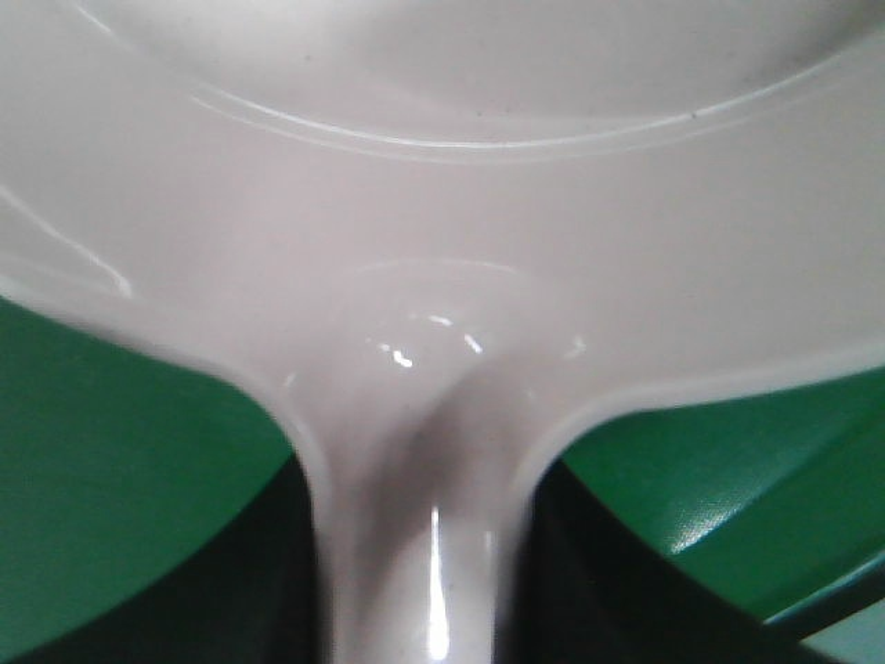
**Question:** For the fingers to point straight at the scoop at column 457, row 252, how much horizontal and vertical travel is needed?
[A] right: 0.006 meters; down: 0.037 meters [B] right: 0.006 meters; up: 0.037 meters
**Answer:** [B] right: 0.006 meters; up: 0.037 meters

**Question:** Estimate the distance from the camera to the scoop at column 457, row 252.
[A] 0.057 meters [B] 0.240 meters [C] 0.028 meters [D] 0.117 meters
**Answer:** [D] 0.117 meters

